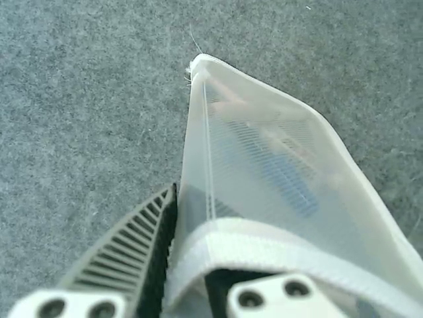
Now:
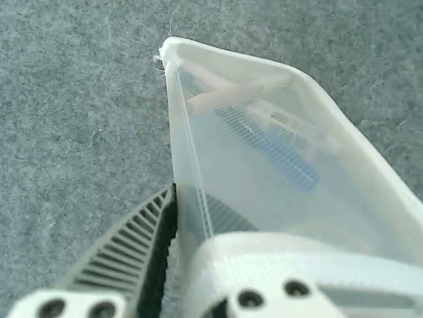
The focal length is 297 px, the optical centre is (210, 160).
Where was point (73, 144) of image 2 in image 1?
[123, 140]
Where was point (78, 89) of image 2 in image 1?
[134, 90]
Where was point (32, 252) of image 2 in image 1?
[72, 237]
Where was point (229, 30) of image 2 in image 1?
[277, 51]
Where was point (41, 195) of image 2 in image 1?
[87, 184]
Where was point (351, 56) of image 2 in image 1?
[388, 88]
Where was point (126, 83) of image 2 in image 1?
[178, 89]
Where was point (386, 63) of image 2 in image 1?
[419, 97]
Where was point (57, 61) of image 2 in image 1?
[118, 61]
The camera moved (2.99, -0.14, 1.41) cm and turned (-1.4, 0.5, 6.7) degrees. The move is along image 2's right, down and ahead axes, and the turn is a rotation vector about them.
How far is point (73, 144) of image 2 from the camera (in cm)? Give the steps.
In image 1: (123, 140)
Lens distortion: small
Corrected for the turn = (123, 140) rotated by (1.4, -0.5, -6.7) degrees = (118, 143)
Shift in x = 118 - 73 = 45 px
Pixels from centre = 118 - 210 = -92 px
Depth = (focal length · move right - pixels from centre · move ahead) / shift = (297 · 2.99 - (-92) · 1.41) / 45 = (888.03 - (-129.72)) / 45 = 1017.75 / 45 = 22.6 cm
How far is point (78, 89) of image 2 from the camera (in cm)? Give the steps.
In image 1: (134, 90)
Lens distortion: small
Corrected for the turn = (134, 90) rotated by (1.4, -0.5, -6.7) degrees = (123, 92)
Shift in x = 123 - 78 = 45 px
Pixels from centre = 123 - 210 = -87 px
Depth = (focal length · move right - pixels from centre · move ahead) / shift = (297 · 2.99 - (-87) · 1.41) / 45 = (888.03 - (-122.67)) / 45 = 1010.7 / 45 = 22.5 cm
